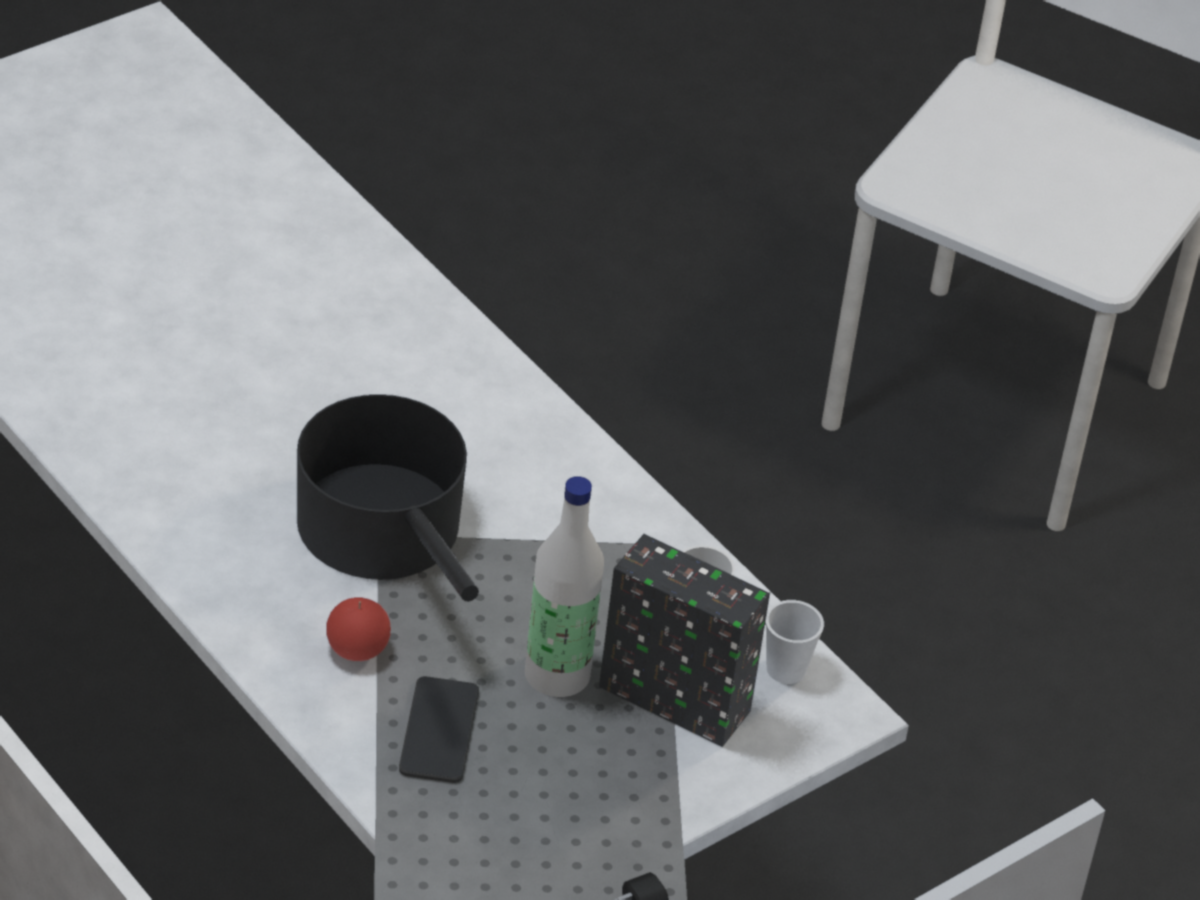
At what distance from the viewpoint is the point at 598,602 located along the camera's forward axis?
164.09 inches

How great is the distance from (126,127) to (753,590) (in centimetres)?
127.3

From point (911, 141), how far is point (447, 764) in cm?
163.9

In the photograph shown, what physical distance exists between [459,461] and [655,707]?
39.8cm

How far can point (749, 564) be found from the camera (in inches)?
213.12

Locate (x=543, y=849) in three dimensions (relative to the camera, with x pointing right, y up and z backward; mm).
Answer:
(-62, -439, -4071)

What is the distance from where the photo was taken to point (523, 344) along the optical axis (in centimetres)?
571.9

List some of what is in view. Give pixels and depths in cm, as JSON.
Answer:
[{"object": "cup", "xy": [791, 639], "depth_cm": 429.9}, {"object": "phone", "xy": [439, 729], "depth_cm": 417.5}]

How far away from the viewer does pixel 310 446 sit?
4.394 metres

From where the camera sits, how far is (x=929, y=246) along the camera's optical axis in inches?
235.16

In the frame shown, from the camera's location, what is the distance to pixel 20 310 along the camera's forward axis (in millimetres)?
4636

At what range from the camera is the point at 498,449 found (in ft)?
14.851

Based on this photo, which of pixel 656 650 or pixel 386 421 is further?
pixel 386 421

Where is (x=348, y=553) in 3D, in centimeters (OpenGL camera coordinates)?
(-29.3, -12.1, -432.5)

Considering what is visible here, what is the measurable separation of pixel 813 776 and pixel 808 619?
0.636 feet

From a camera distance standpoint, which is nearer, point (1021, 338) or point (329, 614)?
point (329, 614)

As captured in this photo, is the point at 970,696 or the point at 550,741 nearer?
the point at 550,741

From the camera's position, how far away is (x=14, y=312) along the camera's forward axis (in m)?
4.632
